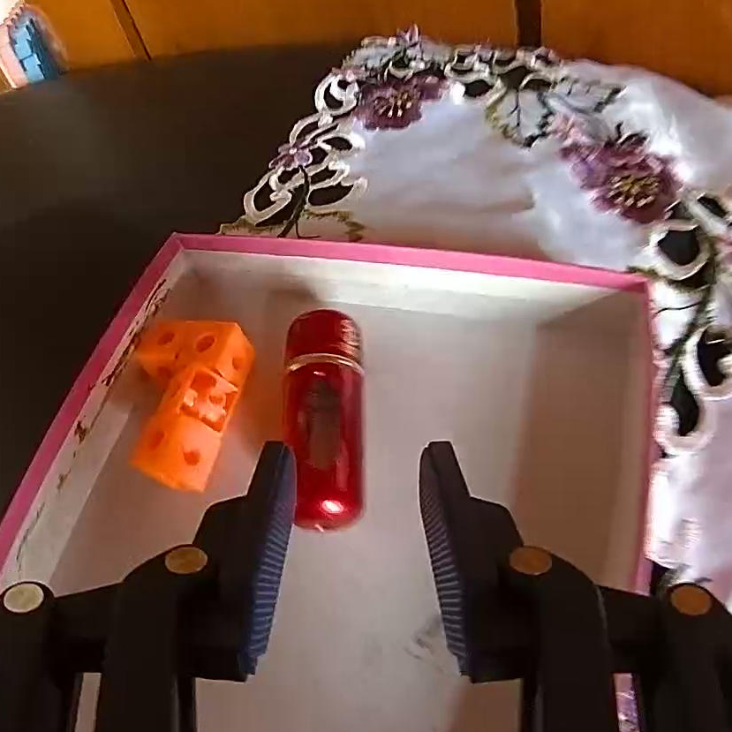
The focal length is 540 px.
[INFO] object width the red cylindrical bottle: 0.023 meters
